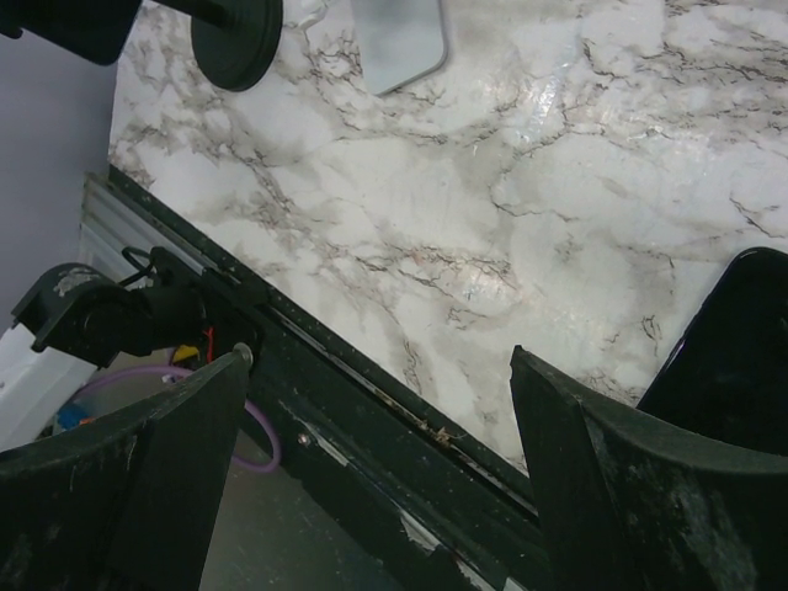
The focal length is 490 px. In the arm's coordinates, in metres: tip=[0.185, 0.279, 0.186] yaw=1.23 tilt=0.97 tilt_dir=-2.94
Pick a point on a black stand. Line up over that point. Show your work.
Black stand: pixel (237, 33)
Spot straight below the gripper: (561, 309)
Gap right in the image ≈ -0.265 m
Gap up in the image ≈ 0.220 m
Image right, in the arm's axes = (cos(yaw), sin(yaw)) = (cos(1.23), sin(1.23)) = (0.334, 0.942)
Image up, in the arm's axes = (-sin(yaw), cos(yaw)) = (-0.942, 0.334)
Move = gap right · image right + gap up · image up = -0.265 · (0.334, 0.942) + 0.220 · (-0.942, 0.334) = (-0.296, -0.176) m
Target = tip + move = (0.185, 0.279) + (-0.296, -0.176) = (-0.111, 0.103) m
Distance to move = √((-0.296)² + (-0.176)²) = 0.344 m
Lined up to begin with (within 0.02 m)? 0.344 ≥ 0.02, so no
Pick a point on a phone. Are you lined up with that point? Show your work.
Phone: pixel (720, 387)
Spot straight below the gripper: (561, 309)
Gap right in the image ≈ 0.082 m
Gap up in the image ≈ -0.034 m
Image right, in the arm's axes = (cos(yaw), sin(yaw)) = (cos(1.23), sin(1.23)) = (0.334, 0.942)
Image up, in the arm's axes = (-sin(yaw), cos(yaw)) = (-0.942, 0.334)
Move = gap right · image right + gap up · image up = 0.082 · (0.334, 0.942) + (-0.034) · (-0.942, 0.334) = (0.059, 0.066) m
Target = tip + move = (0.185, 0.279) + (0.059, 0.066) = (0.244, 0.345) m
Distance to move = √(0.059² + 0.066²) = 0.089 m
Lined up (within 0.02 m)? 0.089 ≥ 0.02, so no
